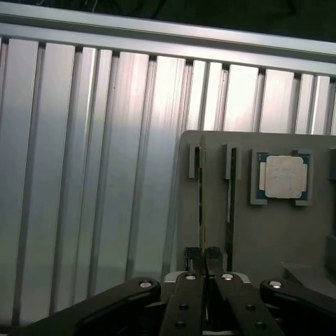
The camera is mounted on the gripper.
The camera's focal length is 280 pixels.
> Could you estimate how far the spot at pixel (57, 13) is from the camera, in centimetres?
I'd estimate 30.0 centimetres.
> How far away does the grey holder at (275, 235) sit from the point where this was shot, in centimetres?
28.8 centimetres, roughly.
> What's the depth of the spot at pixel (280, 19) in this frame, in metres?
1.125 metres or so.
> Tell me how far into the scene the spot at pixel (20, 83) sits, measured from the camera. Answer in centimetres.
Around 30.6 centimetres.
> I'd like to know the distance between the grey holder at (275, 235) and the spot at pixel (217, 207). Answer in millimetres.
Straight line: 69 millimetres.
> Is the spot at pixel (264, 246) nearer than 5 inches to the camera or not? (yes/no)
No.
